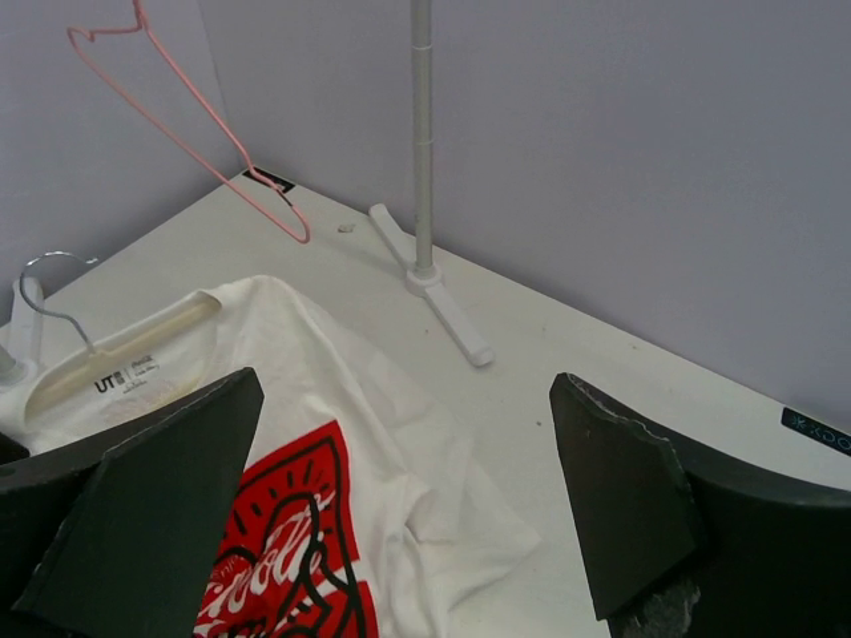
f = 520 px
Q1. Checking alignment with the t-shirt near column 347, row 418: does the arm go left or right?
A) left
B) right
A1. A)

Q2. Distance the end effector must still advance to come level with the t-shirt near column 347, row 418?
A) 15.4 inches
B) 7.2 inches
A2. B)

